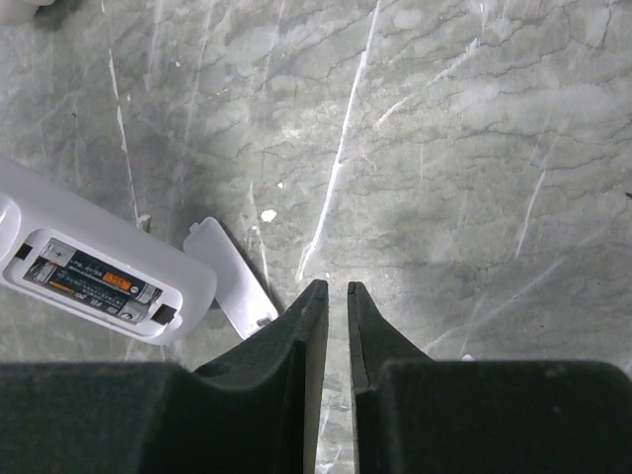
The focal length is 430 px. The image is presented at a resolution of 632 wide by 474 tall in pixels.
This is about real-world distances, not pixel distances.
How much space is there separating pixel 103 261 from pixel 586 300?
0.179 meters

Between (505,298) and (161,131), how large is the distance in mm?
175

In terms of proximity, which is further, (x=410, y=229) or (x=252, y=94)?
(x=252, y=94)

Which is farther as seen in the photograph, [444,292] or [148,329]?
[148,329]

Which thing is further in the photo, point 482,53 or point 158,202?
point 158,202

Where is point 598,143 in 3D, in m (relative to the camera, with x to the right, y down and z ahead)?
(0.091, -0.030, 0.130)

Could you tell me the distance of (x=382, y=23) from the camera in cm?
15.5

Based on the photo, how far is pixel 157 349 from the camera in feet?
0.830

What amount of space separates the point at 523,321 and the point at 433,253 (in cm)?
4.2

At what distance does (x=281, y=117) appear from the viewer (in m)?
0.182

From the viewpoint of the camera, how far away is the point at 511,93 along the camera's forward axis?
13.9 cm

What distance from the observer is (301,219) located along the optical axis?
18.8cm

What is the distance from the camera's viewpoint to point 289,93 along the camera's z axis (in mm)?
178

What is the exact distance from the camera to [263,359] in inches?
3.14

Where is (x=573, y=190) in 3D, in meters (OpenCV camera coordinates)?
(0.086, -0.016, 0.136)

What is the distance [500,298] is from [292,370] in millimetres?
109

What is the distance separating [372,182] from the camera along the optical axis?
0.169m

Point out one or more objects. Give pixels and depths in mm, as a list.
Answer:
- batteries (95, 282): 175 mm
- loose white battery cover (232, 282): 215 mm
